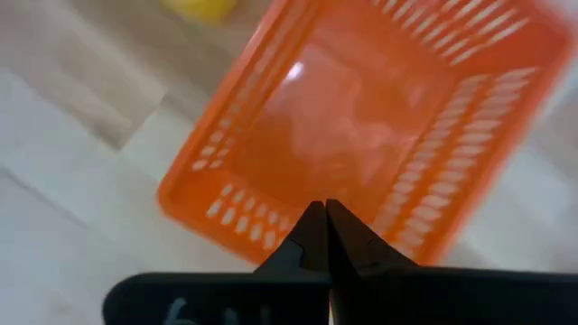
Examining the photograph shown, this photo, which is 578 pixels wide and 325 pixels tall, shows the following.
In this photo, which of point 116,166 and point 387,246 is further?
point 116,166

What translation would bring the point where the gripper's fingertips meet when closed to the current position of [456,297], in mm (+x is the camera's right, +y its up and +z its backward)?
(9, 3, 75)

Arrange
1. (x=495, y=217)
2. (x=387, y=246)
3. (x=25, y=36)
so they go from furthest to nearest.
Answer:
(x=495, y=217)
(x=25, y=36)
(x=387, y=246)

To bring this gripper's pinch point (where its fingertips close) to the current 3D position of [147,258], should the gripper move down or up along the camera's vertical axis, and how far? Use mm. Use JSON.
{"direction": "down", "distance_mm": 38}

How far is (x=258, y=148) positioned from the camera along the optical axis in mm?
175

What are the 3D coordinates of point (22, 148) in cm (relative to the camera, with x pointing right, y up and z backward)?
(-14.9, 0.9, -16.3)

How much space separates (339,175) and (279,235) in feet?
0.167

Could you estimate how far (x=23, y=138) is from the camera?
162mm

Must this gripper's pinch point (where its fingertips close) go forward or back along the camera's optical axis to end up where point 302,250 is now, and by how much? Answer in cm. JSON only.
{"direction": "back", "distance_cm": 4.1}

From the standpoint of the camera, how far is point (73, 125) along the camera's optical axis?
0.164 meters

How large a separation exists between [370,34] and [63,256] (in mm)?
223

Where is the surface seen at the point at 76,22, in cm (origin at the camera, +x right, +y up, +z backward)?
(-11.6, 7.8, -15.9)

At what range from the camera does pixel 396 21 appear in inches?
6.90

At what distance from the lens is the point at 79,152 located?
16.6 cm

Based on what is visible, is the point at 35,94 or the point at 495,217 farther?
the point at 495,217

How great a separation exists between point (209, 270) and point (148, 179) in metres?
0.066

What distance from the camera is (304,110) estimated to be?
176 mm

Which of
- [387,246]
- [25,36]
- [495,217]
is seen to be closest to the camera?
[387,246]

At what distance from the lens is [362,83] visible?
17.7 cm

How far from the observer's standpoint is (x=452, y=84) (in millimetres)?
183

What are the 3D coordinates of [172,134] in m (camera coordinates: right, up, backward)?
(-0.068, 0.018, -0.170)

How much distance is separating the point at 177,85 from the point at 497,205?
8.61 inches

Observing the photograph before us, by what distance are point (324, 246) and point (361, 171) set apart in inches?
4.67

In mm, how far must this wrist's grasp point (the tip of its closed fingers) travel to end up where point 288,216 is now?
73

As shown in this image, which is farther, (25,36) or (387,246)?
(25,36)

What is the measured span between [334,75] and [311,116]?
2.8 centimetres

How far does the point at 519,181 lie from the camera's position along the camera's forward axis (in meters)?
0.198
